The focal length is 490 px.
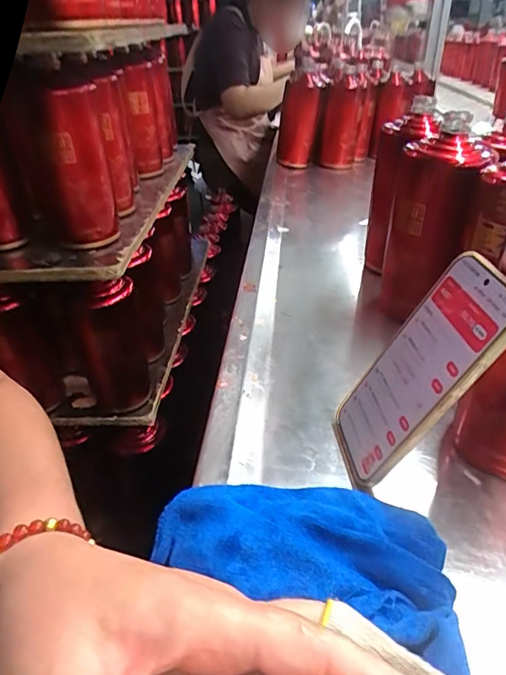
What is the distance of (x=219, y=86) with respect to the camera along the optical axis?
1300 mm

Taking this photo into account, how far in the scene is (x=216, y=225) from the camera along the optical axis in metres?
1.27

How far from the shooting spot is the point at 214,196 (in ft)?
4.81

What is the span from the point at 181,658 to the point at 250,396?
10.35 inches

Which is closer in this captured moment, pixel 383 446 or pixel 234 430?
pixel 383 446

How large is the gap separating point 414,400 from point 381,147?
15.61 inches

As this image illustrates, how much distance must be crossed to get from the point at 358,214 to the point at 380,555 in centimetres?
66.8

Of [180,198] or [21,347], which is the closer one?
[21,347]

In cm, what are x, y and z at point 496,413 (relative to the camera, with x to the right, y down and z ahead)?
(16.1, 5.0, 32.0)

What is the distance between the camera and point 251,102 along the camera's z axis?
1.22 metres

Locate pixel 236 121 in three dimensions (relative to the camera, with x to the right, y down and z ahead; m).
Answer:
(-0.043, -0.566, 1.275)

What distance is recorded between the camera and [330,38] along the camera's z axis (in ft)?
3.63

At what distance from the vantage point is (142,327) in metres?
0.67

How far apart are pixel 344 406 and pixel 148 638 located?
25.0 cm

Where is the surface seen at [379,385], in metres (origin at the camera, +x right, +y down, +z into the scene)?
(0.091, 0.035, 0.351)

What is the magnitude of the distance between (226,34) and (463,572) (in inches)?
50.22

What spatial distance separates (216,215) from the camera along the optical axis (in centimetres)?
127.8

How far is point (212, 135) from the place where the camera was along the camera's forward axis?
140.9 cm

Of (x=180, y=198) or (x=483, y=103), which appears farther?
(x=483, y=103)

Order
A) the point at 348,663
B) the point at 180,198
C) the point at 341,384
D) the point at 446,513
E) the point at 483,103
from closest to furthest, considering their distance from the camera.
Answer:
the point at 348,663 < the point at 446,513 < the point at 341,384 < the point at 180,198 < the point at 483,103

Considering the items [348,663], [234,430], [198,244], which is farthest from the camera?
[198,244]

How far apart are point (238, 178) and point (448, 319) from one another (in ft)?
4.21

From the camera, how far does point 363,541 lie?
0.849 ft
